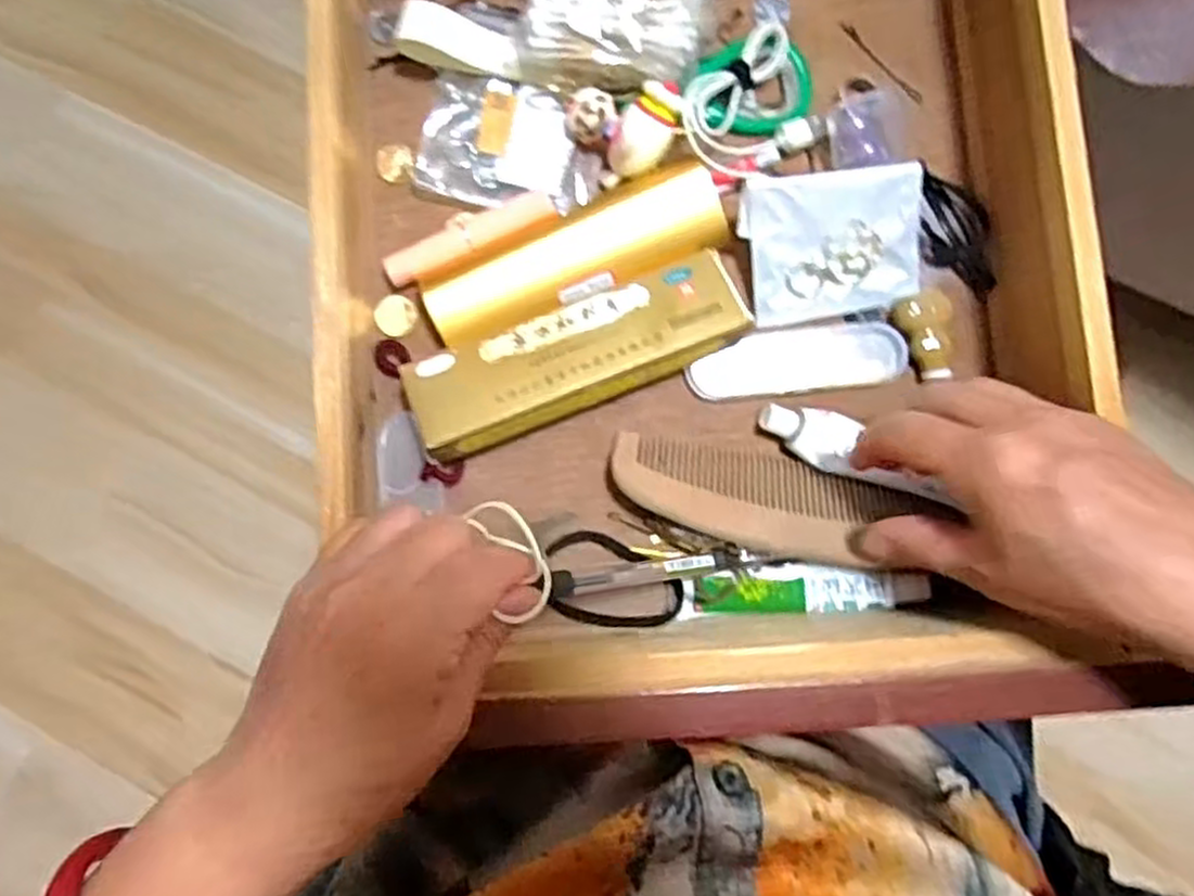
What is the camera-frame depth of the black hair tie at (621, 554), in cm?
38.2
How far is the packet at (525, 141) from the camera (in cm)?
40.3
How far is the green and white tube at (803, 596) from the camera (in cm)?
36.9
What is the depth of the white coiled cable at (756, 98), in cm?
38.9
